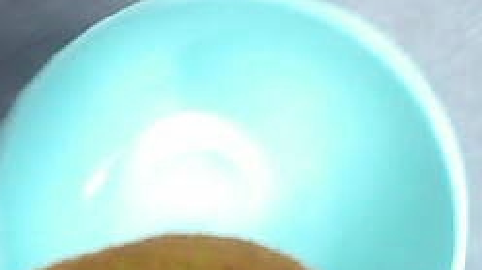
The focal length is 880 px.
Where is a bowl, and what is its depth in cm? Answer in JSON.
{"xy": [247, 111], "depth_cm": 26.5}
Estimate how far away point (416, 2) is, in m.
0.28
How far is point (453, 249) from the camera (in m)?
0.23
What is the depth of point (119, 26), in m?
0.22
